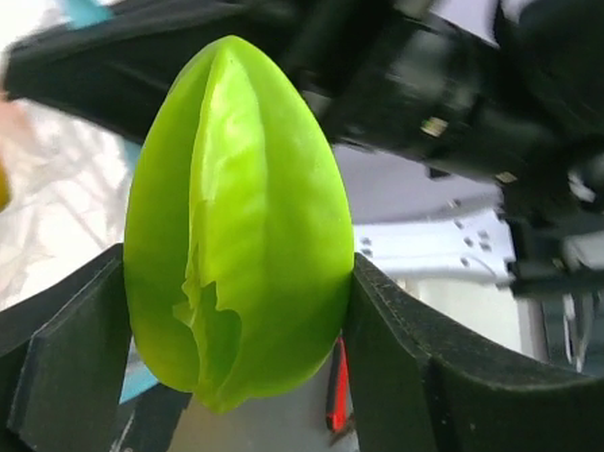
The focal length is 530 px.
How far away does pixel 241,123 sit from the point where this was shot in inches? Digits only.
4.2
How far away does pixel 168,296 sit from the point where this was shot in inches? Digits only.
4.8
How far away does pixel 23,146 sit from the point where this was shot in inches? Digits only.
16.7
How far away does pixel 220,150 sit from the point where this was shot in inches? Digits only.
4.1
How far away does pixel 354,445 sit from the point where this was shot in inches? Digits only.
34.4
How far away does pixel 353,284 sit from the point where this was shot in inches? Digits only.
4.9
If you stretched a string from pixel 353,284 straight to pixel 354,445, how long would it be in inches? Digits only.
32.5
Looking at this photo, what's the depth of pixel 43,425 in inches? Digits only.
3.1
